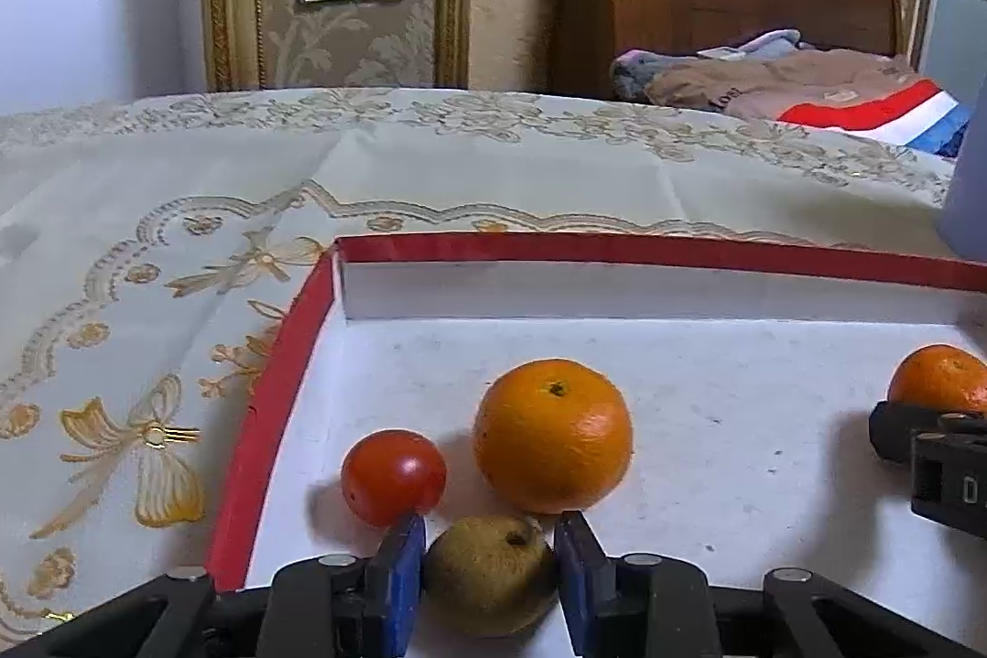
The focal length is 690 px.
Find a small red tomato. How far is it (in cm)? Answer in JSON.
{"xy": [392, 475], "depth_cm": 16.8}
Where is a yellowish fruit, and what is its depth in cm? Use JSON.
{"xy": [488, 578], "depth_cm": 13.7}
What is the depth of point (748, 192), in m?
0.404
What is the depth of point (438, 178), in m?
0.384
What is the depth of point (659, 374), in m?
0.240
